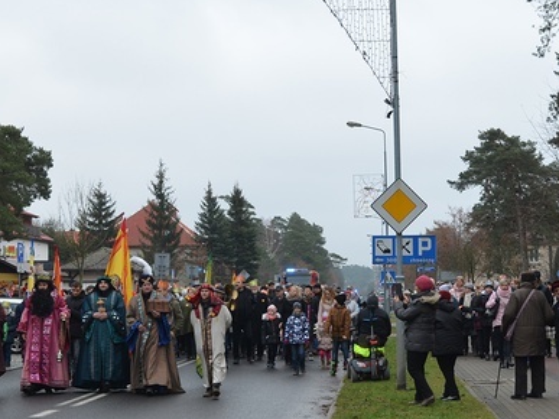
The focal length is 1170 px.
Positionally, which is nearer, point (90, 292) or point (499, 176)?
point (90, 292)

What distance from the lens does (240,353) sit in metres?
29.2

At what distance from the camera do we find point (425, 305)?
15538 mm

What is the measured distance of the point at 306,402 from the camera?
17309 mm

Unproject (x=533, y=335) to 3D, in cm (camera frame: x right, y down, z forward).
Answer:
(355, 177, 1641)

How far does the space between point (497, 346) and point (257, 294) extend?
597 cm

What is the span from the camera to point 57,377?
59.3ft

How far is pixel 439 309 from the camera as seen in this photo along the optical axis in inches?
612

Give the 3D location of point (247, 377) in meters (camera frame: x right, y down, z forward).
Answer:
(-0.61, 3.25, 22.58)

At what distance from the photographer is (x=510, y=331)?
16627 millimetres

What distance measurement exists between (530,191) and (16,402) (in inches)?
2251

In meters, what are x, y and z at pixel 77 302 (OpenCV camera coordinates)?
(-3.27, 1.51, 18.94)

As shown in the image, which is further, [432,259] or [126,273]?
[432,259]

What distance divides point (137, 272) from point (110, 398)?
39.9ft

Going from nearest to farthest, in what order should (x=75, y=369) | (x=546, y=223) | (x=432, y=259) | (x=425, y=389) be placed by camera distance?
1. (x=425, y=389)
2. (x=75, y=369)
3. (x=432, y=259)
4. (x=546, y=223)

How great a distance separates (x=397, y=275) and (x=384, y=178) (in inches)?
1503

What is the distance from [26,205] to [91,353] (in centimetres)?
5627

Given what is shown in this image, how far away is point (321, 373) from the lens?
24228 millimetres

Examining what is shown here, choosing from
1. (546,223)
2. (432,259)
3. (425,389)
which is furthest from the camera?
(546,223)

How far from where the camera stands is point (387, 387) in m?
18.6

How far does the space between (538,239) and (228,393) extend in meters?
61.4

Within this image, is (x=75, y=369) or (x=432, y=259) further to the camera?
(x=432, y=259)

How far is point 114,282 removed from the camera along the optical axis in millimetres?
19064
